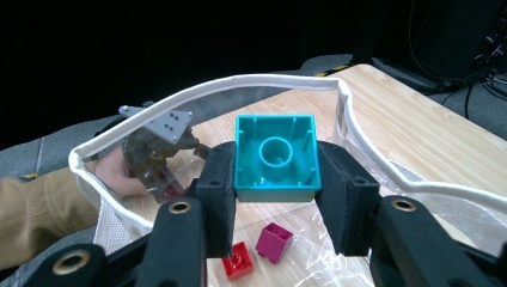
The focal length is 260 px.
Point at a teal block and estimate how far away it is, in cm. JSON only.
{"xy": [276, 170], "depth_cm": 9.7}
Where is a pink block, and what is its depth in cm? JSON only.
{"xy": [275, 237], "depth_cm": 29.8}
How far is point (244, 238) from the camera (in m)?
0.335
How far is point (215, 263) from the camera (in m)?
0.315
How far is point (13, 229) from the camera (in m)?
0.323
